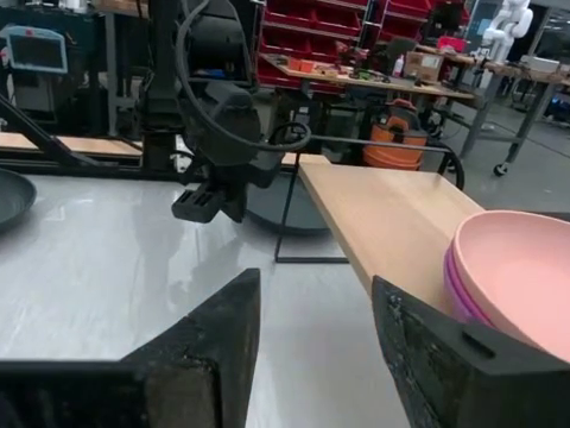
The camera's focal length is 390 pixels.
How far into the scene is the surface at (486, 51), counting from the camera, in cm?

303.8 centimeters

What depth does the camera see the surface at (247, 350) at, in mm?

84 millimeters

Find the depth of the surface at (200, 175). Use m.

0.470 meters

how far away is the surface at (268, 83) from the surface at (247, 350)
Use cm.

358.7 centimeters

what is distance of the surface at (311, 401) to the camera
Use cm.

35.2 centimeters

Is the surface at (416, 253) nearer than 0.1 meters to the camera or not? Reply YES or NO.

NO

